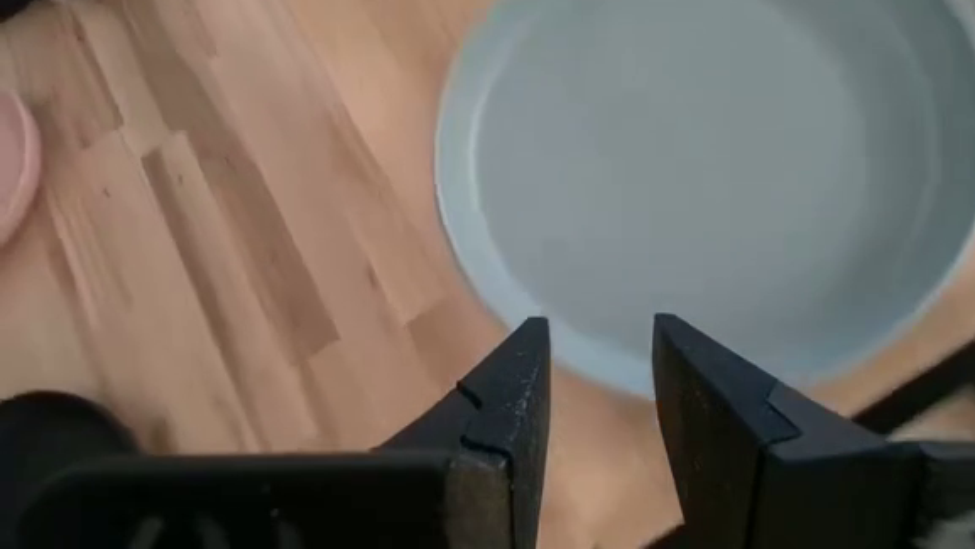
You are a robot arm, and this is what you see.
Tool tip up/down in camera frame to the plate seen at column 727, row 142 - up
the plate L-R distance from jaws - 0.06 meters right
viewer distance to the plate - 0.21 meters
